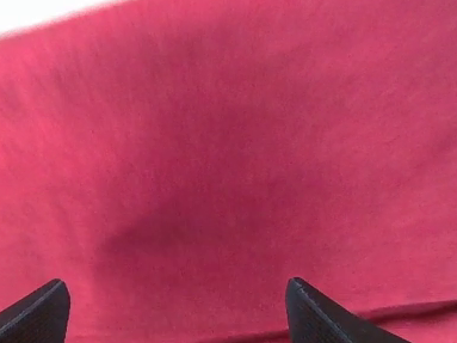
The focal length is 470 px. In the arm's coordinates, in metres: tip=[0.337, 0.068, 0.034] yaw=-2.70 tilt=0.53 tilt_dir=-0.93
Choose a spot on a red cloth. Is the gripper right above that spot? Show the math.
Red cloth: at (341, 117)
Spot straight below the gripper: (182, 262)
Error right in the image: about 0.051 m
Error up in the image: about 0.051 m
Image right, in the arm's axes = (cos(yaw), sin(yaw)) = (cos(-2.70), sin(-2.70)) = (-0.904, -0.427)
Image up, in the arm's axes = (-sin(yaw), cos(yaw)) = (0.427, -0.904)
Move = error right * image right + error up * image up = 0.051 * (-0.904, -0.427) + 0.051 * (0.427, -0.904) = (-0.024, -0.068) m
Goal = tip + move = (0.337, 0.068) + (-0.024, -0.068) = (0.313, 0.000) m
Distance to move = sqrt((-0.024)^2 + (-0.068)^2) = 0.072 m
Lined up (within 0.02 m)? 0.072 >= 0.02, so no
